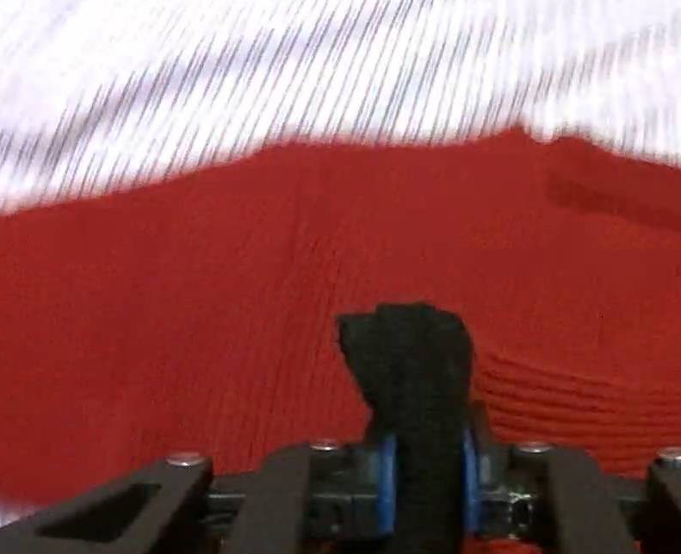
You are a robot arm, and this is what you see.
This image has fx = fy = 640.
Question: What's the depth to point (224,382)? Report lengths in inches. Number only.
Answer: 9.5

Question: How long would a straight line from point (484,265) to point (572,218) be? Report lengths in inches. Number only.
Answer: 2.1

Question: camera to point (572,218) distance pls
Report lengths in inches. Number only.
Answer: 11.2

Question: Along the viewing direction, how far away is point (591,247)? Report lengths in inches. Number only.
Answer: 11.0

Question: depth of point (148,77)
Report lengths in inches. Number only.
Answer: 12.3

Question: In the actual world, point (148,77) is how far from point (225,364)? Report lengths in inches. Number only.
Answer: 6.4

